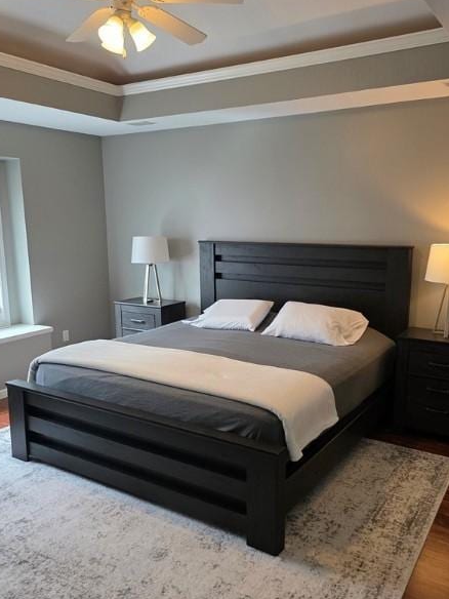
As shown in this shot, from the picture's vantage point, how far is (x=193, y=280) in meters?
5.04

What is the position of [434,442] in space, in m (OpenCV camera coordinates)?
(1.47, 1.00, 3.42)

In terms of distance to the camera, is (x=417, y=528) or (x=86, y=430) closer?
(x=417, y=528)

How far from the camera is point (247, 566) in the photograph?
7.24 ft

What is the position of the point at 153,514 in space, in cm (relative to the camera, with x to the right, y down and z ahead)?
(-37, 113, 261)

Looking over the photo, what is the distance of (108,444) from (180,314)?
239 cm

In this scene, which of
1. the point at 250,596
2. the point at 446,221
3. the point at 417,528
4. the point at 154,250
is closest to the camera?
the point at 250,596

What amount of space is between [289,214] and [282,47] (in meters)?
1.32

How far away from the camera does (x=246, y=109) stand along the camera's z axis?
388cm

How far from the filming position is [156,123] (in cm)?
451

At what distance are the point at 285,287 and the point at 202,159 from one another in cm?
151

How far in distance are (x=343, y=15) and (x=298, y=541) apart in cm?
308

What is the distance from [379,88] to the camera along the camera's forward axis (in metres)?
3.27

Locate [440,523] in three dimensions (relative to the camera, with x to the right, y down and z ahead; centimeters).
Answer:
(110, 115, 250)

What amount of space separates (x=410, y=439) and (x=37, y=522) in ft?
8.08

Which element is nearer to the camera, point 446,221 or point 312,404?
point 312,404

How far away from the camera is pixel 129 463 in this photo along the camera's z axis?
2.72 meters

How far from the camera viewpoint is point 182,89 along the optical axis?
4.08 meters

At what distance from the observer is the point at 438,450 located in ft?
10.8

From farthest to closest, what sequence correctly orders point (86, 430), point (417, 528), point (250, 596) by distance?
point (86, 430) > point (417, 528) > point (250, 596)

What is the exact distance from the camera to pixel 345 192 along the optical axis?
405 cm

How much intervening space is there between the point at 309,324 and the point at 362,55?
1870mm

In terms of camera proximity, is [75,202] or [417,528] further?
[75,202]
